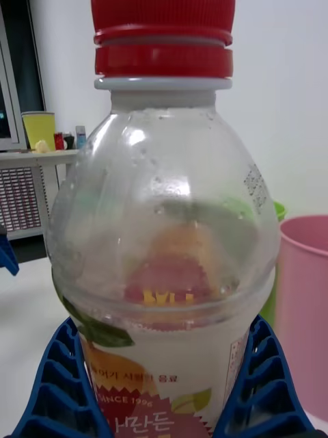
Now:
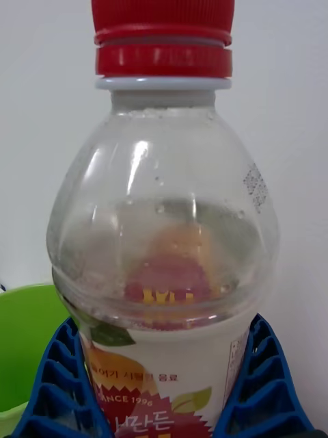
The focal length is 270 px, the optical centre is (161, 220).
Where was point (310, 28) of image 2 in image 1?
out of view
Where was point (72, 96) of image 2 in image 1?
[269, 84]
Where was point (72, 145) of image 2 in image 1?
[262, 116]
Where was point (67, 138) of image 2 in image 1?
[259, 112]
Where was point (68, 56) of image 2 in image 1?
[271, 60]
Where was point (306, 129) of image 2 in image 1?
out of view
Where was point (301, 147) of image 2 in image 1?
out of view
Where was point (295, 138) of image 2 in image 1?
out of view
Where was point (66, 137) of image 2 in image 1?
[258, 111]
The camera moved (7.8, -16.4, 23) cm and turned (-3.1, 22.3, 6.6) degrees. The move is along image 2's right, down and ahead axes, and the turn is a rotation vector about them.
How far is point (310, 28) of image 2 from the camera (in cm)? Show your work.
Match in image 1: out of view, so can't triangulate
Depth by eye ≈ 20.1 cm
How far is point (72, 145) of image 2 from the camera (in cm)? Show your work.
Match in image 1: (262, 116)
Lens distortion: small
With the camera's turn undone = (262, 116) rotated by (3.1, -22.3, -6.6) degrees = (141, 100)
Shift in x = 141 − 72 = 69 px
Pixels from centre = 141 − 161 = -20 px
Depth = (focal length × move right − pixels from centre × move ahead) / shift = (270 × 7.8 − (-20) × 23) / 69 = (2106 − (-460)) / 69 = 2566 / 69 = 37.2 cm
